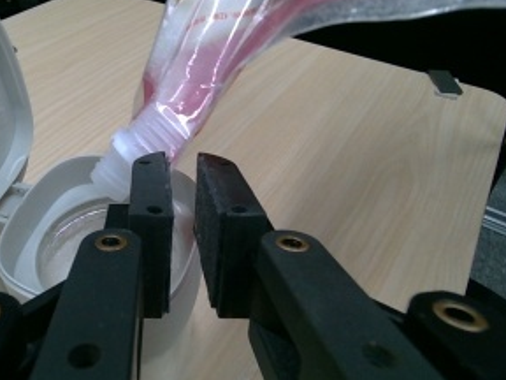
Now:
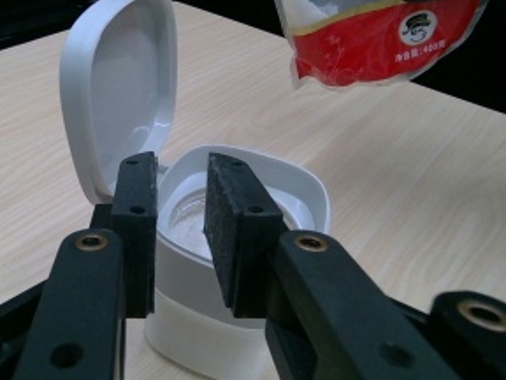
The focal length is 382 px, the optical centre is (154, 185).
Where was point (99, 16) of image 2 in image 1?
out of view
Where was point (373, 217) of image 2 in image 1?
[294, 198]
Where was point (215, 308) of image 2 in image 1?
hidden
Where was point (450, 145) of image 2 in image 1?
[370, 111]
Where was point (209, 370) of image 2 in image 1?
out of view
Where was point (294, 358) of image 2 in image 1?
on the gripper
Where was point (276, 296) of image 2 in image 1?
on the gripper
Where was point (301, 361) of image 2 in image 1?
on the gripper
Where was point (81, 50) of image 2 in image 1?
out of view
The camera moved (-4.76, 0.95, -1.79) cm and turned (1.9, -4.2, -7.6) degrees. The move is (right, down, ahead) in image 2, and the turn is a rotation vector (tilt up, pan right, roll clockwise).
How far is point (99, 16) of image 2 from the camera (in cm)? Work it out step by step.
Same point in image 1: out of view, so can't triangulate
Estimated depth ≈ 12.0 cm
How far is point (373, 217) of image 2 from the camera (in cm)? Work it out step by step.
Same point in image 1: (294, 198)
Lens distortion: small
Corrected for the turn = (294, 198) rotated by (-1.9, 4.2, 7.6) degrees = (323, 232)
Disparity in x = 323 − 373 = -50 px
Pixels from centre = 323 − 154 = 169 px
Depth = (focal length × move right − pixels from centre × move ahead) / disparity = (382 × (-4.76) − 169 × (-1.79)) / (-50) = (-1818.32 − (-302.51)) / (-50) = -1515.81 / (-50) = 30.3 cm
